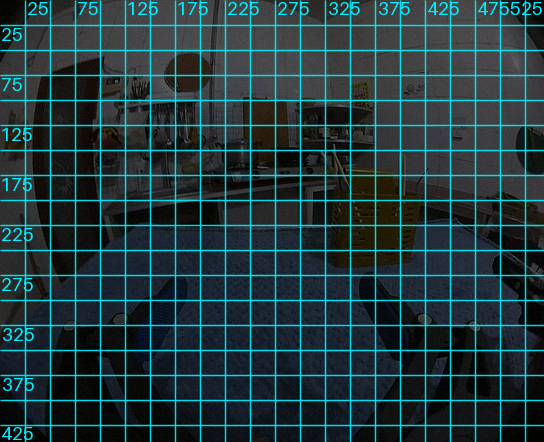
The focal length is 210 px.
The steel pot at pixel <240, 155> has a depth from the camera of 1.3 meters.
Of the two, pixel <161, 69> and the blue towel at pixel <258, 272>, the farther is pixel <161, 69>.
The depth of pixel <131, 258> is 0.4 meters.
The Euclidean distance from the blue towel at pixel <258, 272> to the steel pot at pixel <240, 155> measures 1.1 meters.
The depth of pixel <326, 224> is 1.6 meters.
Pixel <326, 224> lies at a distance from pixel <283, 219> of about 0.4 meters.
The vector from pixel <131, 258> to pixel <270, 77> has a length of 1.9 meters.
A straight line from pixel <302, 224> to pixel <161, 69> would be 1.6 meters long.
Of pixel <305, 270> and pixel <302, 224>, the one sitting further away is pixel <302, 224>.
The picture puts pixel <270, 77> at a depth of 1.6 meters.
